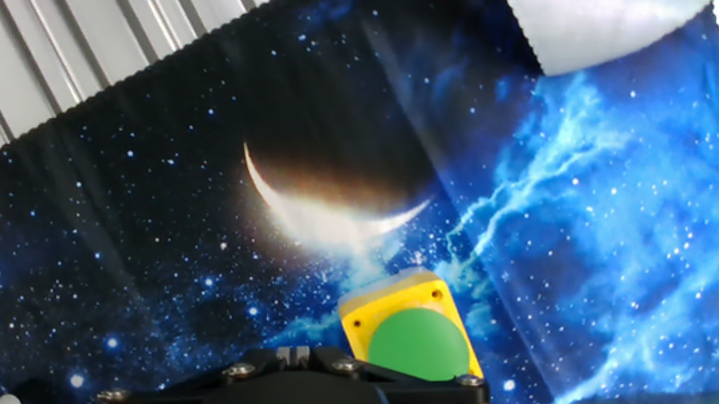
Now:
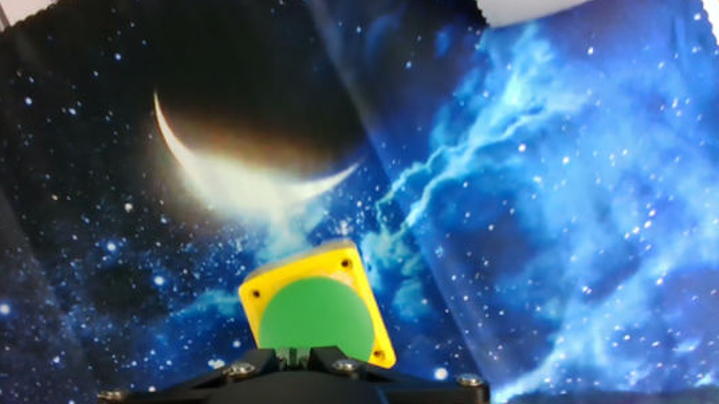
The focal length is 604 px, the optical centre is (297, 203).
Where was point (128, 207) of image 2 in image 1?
[223, 246]
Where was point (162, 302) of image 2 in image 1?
[257, 330]
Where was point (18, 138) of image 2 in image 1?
[121, 188]
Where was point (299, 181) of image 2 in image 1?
[377, 218]
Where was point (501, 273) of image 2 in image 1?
[560, 293]
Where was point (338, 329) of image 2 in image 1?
[437, 356]
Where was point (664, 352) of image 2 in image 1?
[704, 357]
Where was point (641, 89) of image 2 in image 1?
[678, 126]
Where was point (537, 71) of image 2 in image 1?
[586, 113]
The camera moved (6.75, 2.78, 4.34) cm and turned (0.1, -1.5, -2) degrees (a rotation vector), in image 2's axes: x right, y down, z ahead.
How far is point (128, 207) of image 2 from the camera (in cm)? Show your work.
Same point in image 1: (223, 246)
Lens distortion: small
Without the rotation = (223, 246) rotated by (-0.1, 1.5, 2) degrees = (238, 245)
Parallax in x = 238 - 128 = 110 px
Pixels from centre = 238 - 297 = -59 px
Depth = (focal length * move right - pixels from centre * move ahead) / parallax = (604 * 6.75 - (-59) * 4.34) / 110 = (4077 - (-256.06)) / 110 = 4333.06 / 110 = 39.4 cm
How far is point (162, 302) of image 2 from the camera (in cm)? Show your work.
Same point in image 1: (257, 330)
Lens distortion: small
Without the rotation = (257, 330) rotated by (-0.1, 1.5, 2) degrees = (268, 330)
Parallax in x = 268 - 162 = 106 px
Pixels from centre = 268 - 297 = -29 px
Depth = (focal length * move right - pixels from centre * move ahead) / parallax = (604 * 6.75 - (-29) * 4.34) / 106 = (4077 - (-125.86)) / 106 = 4202.86 / 106 = 39.6 cm
